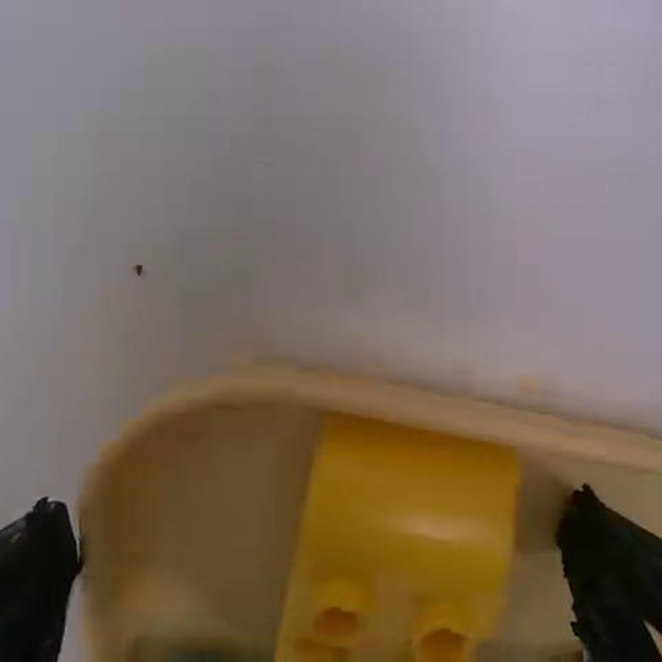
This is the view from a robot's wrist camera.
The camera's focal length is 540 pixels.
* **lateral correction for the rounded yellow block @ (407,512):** right
